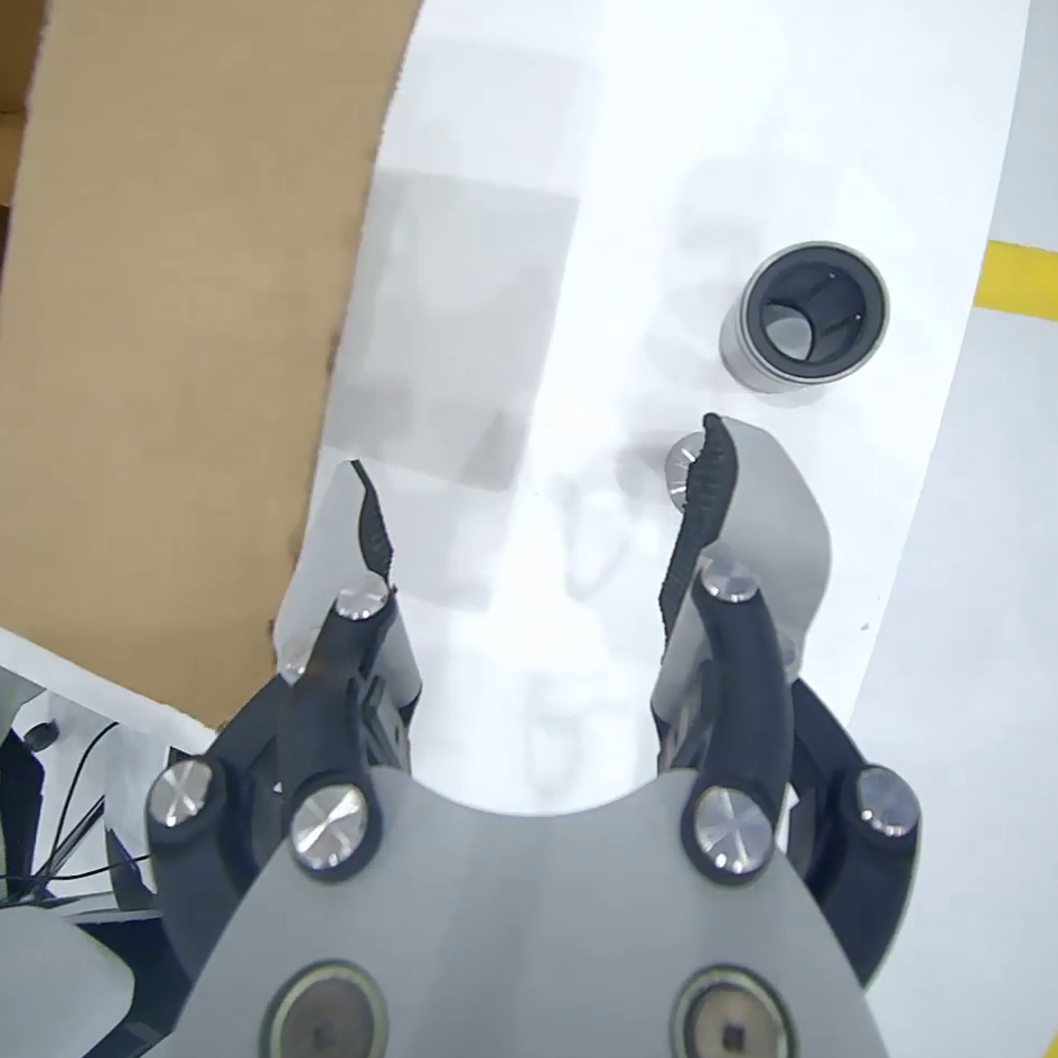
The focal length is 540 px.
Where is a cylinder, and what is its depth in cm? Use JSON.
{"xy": [810, 315], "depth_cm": 24.5}
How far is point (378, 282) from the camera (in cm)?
30.0
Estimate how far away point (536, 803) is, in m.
0.305
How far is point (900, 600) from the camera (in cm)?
79.7
